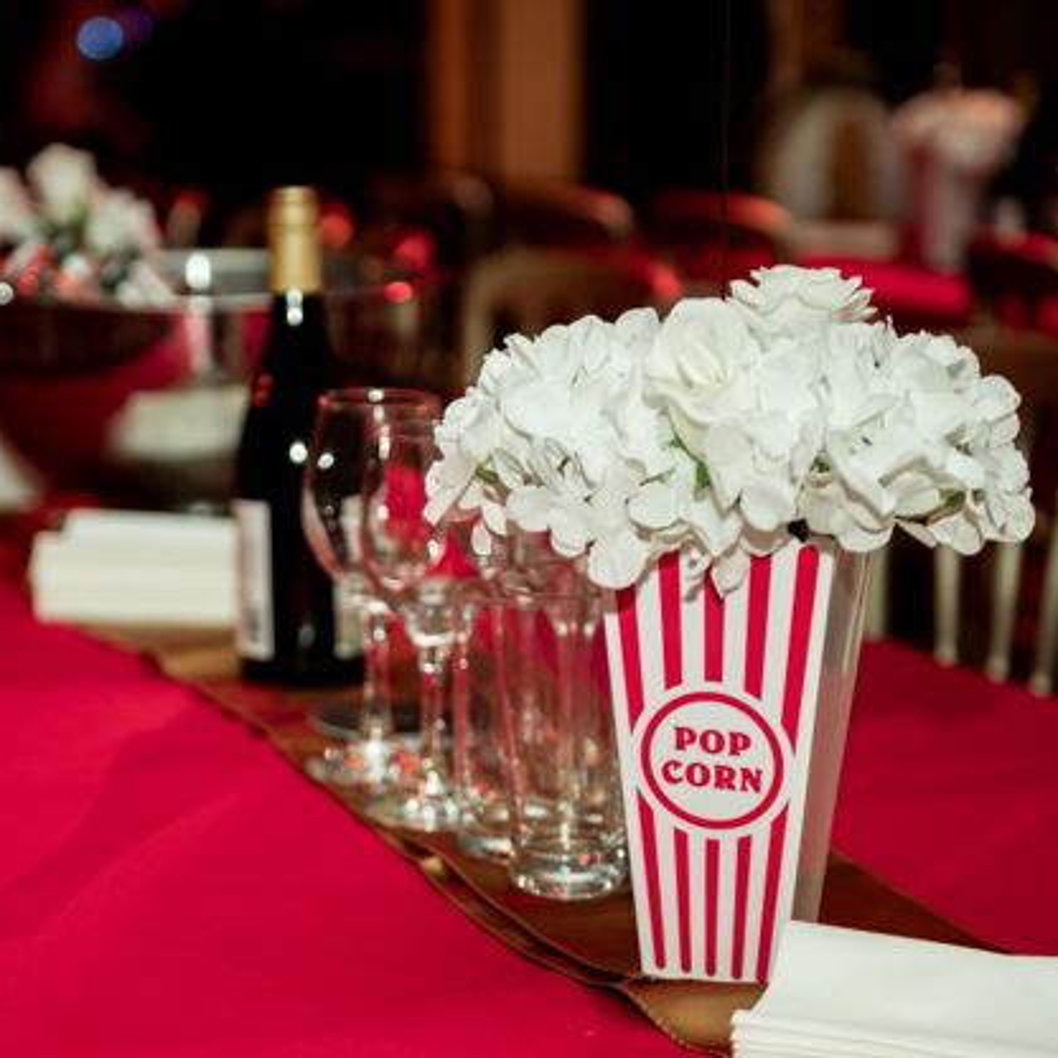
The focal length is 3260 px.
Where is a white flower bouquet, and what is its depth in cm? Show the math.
Pixel: (733, 436)
Opposite edges: (443, 441), (1013, 425)
Size in pixels = √((1013 - 443)² + (441 - 425)²) = 570 px
True size ≈ 24.9 cm
Depth = focal length × true size / size in pixels = 3260 × 24.9 / 570 = 142.4 cm
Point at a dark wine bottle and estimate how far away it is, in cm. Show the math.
Pixel: (281, 466)
Opposite edges: (286, 680), (291, 186)
Size in pixels = √((291 - 286)² + (680 - 186)²) = 494 px
True size ≈ 30.5 cm
Depth = focal length × true size / size in pixels = 3260 × 30.5 / 494 = 201.3 cm
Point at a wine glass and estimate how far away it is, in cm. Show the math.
Pixel: (420, 609)
Opposite edges: (400, 420), (431, 827)
Size in pixels = √((431 - 400)² + (827 - 420)²) = 408 px
True size ≈ 22.1 cm
Depth = focal length × true size / size in pixels = 3260 × 22.1 / 408 = 176.6 cm
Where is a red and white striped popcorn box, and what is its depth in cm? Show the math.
Pixel: (715, 756)
Opposite edges: (700, 975), (756, 558)
Size in pixels = √((756 - 700)² + (975 - 558)²) = 421 px
True size ≈ 19.2 cm
Depth = focal length × true size / size in pixels = 3260 × 19.2 / 421 = 148.7 cm
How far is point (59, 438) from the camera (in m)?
2.377
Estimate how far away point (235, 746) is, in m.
1.920
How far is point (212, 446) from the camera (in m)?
2.340
